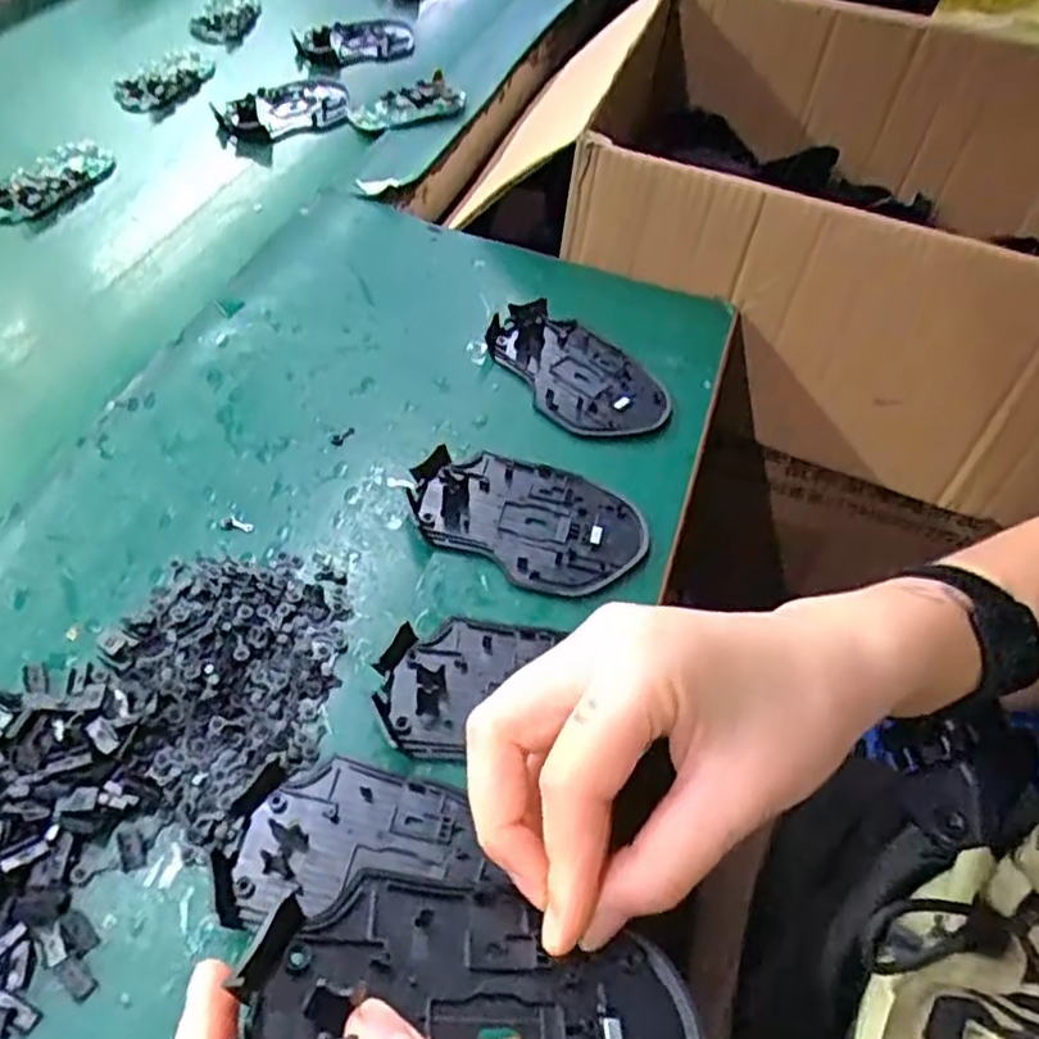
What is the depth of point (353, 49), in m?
0.71
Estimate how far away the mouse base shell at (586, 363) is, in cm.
46.5
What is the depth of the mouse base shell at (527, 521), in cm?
39.8
